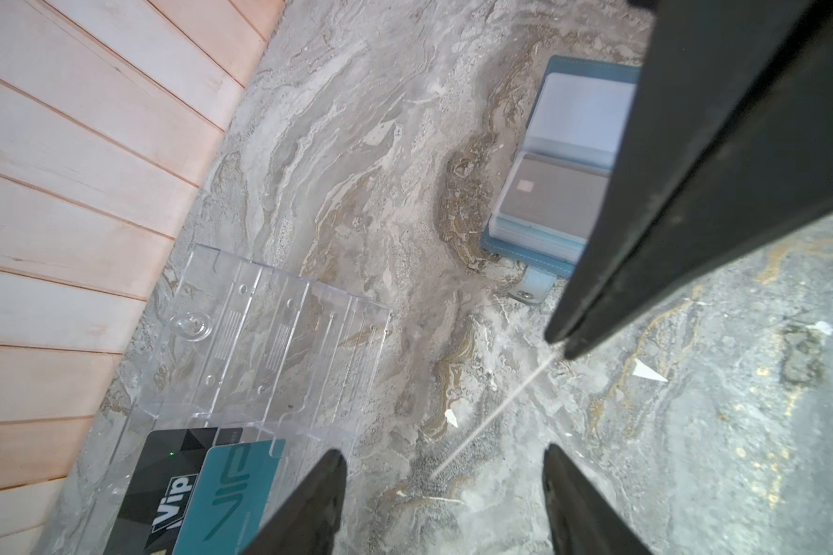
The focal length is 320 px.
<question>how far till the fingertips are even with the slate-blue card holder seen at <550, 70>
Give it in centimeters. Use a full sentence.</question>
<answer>For the fingertips to be even with the slate-blue card holder seen at <550, 70>, the arm must advance 23.5 cm.</answer>
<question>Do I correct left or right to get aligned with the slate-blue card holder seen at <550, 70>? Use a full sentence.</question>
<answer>Relative to the gripper, the slate-blue card holder seen at <550, 70> is on the right.</answer>
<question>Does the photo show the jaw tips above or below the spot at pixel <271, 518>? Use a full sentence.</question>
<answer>The jaw tips appear above the spot at pixel <271, 518> in the photo.</answer>
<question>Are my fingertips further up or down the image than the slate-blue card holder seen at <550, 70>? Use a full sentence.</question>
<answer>In the image, the fingertips appear further down.</answer>
